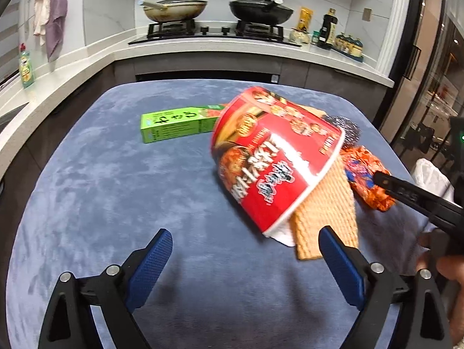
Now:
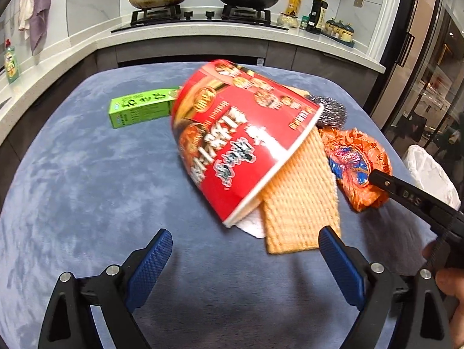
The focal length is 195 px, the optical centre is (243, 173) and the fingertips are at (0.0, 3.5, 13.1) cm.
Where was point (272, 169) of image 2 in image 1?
[308, 188]
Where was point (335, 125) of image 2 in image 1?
[350, 142]
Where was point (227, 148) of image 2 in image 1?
[269, 170]
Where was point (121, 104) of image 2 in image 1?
[152, 120]
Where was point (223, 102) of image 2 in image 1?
[264, 129]
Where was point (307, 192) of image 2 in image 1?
[330, 206]
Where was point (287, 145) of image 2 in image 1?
[318, 167]
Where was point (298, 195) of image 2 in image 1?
[322, 208]
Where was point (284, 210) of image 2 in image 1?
[312, 222]
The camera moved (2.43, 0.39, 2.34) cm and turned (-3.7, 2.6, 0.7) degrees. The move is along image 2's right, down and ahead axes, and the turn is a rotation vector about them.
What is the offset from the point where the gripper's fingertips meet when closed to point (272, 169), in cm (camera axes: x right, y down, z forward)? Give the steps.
In image 1: (308, 188)
Lens distortion: too large to triangulate
Depth ≈ 12.0 cm
Right of the camera = (x − centre x) × depth ÷ focal length = (272 − 243) × 12.0 ÷ 195 = 1.8 cm
Down from the camera = (y − centre y) × depth ÷ focal length = (169 − 173) × 12.0 ÷ 195 = -0.2 cm
From the fingertips = (right, down, depth) − fingertips = (1.8, -0.2, 12.0) − (0.0, 3.5, 13.1) = (1.8, -3.7, -1.1) cm
Between the fingers? no
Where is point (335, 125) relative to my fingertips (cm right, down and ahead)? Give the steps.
In image 1: (350, 142)
Lens distortion: too large to triangulate
Depth ≈ 26.0 cm
Right of the camera ≈ 13.6 cm
Down from the camera ≈ -7.1 cm
From the fingertips = (right, down, depth) − fingertips = (13.6, -7.1, 26.0) − (0.0, 3.5, 13.1) = (13.6, -10.6, 12.9) cm
Between the fingers? no
